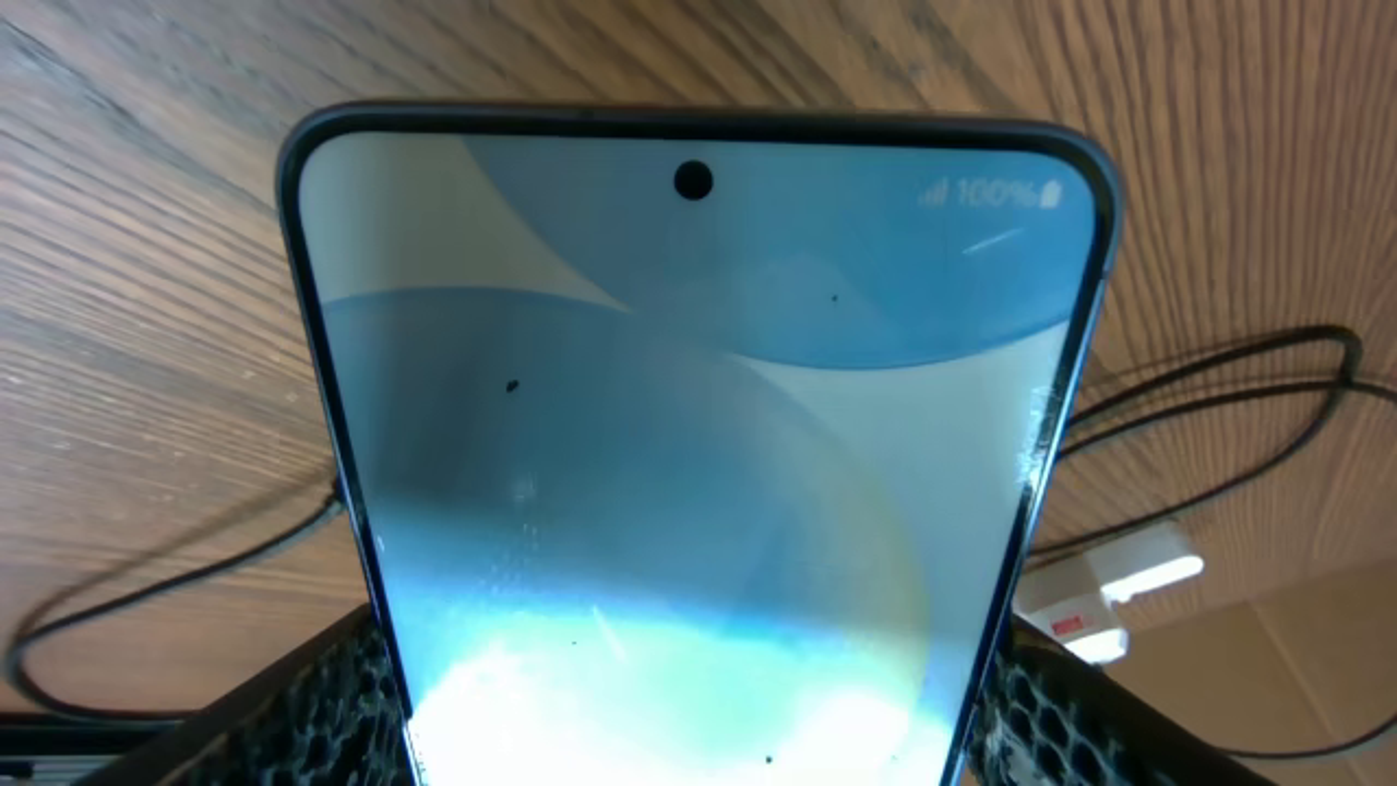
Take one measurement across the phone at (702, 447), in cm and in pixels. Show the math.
Real size ≈ 7.5 cm
Edges: (334, 441), (1052, 454)
Apparent size = √((1052 - 334)² + (454 - 441)²) = 718 px
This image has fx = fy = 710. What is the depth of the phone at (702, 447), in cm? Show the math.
Distance from the camera = focal length · real size / apparent size = 710 · 7.5 / 718 = 7.4 cm
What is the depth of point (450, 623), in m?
0.085
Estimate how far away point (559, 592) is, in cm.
8.3
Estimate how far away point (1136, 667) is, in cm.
75.2
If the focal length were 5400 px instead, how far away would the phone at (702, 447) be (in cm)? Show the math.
Distance from the camera = focal length · real size / apparent size = 5400 · 7.5 / 718 = 56.4 cm
